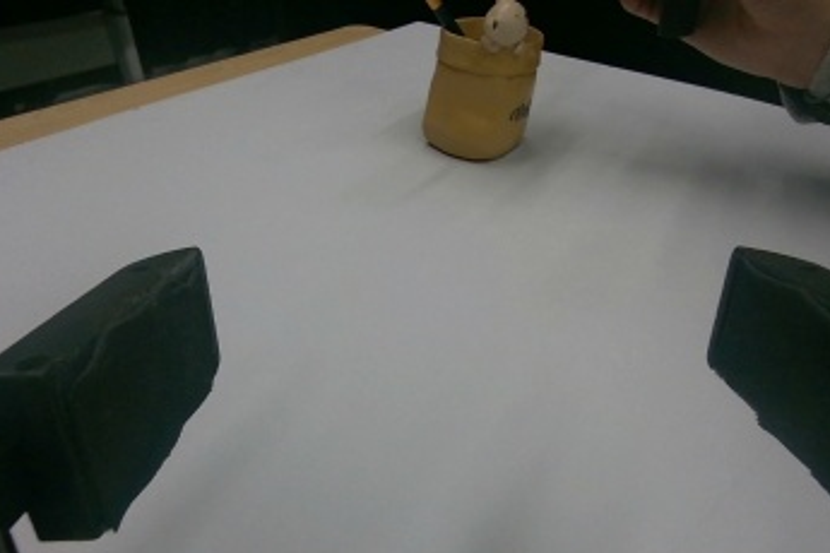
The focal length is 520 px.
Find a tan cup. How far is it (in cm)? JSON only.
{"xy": [484, 80], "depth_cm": 33.3}
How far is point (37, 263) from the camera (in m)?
0.252
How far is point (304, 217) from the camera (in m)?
0.301
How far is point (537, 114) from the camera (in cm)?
45.5
